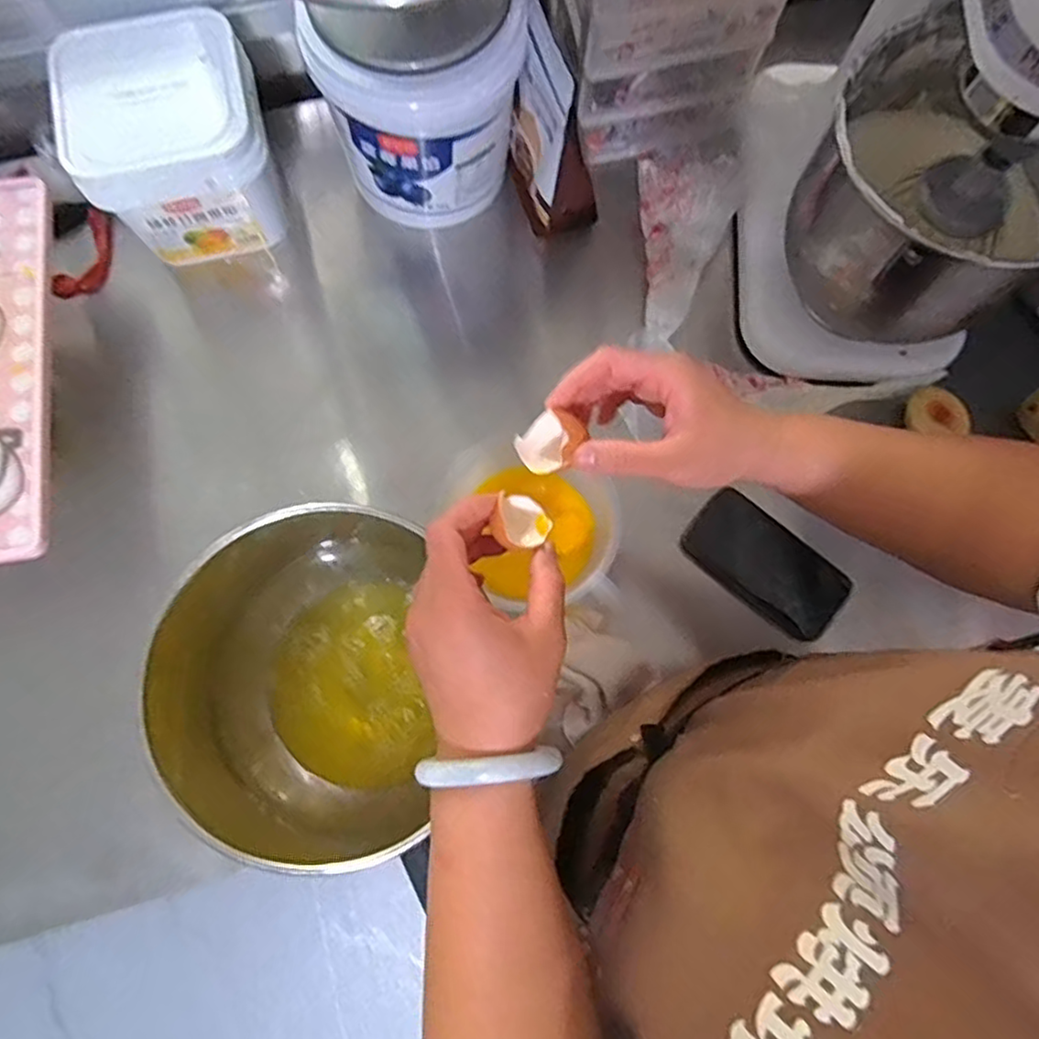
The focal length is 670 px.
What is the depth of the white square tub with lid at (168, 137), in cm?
67.1
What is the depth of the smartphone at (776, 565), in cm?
64.6
